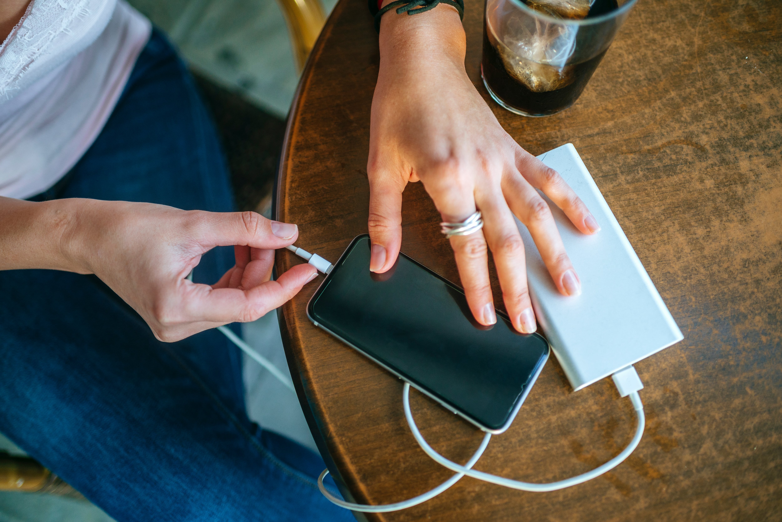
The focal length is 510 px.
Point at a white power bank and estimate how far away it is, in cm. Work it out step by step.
Pixel: (605, 291)
Edges: (558, 148), (617, 368)
Apparent size = √((617 - 558)² + (368 - 148)²) = 228 px
Actual size ≈ 13.5 cm
Depth = focal length × actual size / apparent size = 510 × 13.5 / 228 = 30.2 cm
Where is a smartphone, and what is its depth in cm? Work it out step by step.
Pixel: (428, 335)
Edges: (328, 277), (525, 394)
Apparent size = √((525 - 328)² + (394 - 277)²) = 229 px
Actual size ≈ 14.2 cm
Depth = focal length × actual size / apparent size = 510 × 14.2 / 229 = 31.6 cm
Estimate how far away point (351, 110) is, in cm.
36.8
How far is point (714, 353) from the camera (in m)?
0.313
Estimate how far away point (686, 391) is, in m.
0.307
